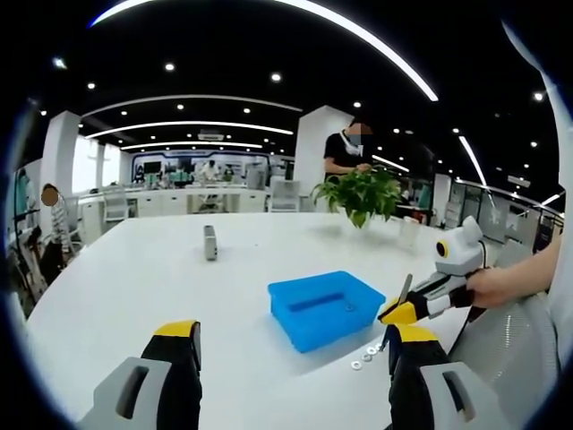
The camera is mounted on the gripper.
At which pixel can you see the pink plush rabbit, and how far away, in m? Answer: Not found
How far into the scene is the potted plant, counting from the camera? In m, please. Answer: 0.69
